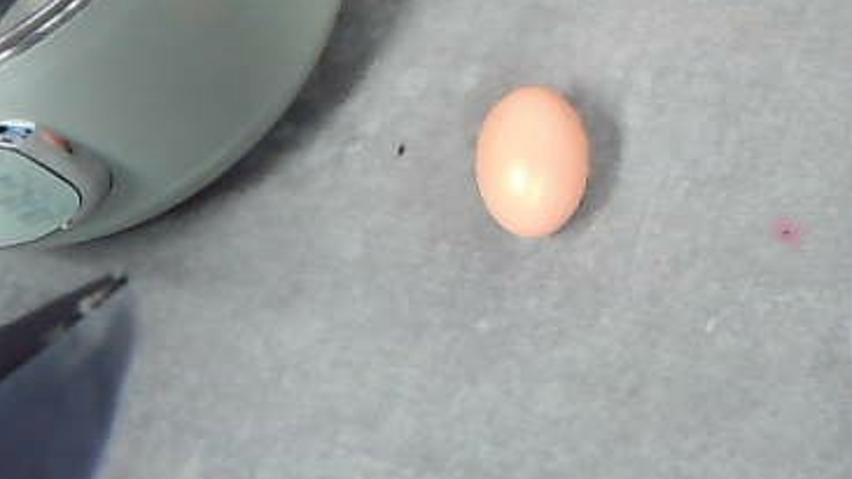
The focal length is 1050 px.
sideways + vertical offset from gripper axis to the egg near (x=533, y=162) Right: 0.4 cm / down: 8.6 cm.
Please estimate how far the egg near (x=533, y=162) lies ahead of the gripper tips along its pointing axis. 24.1 cm.
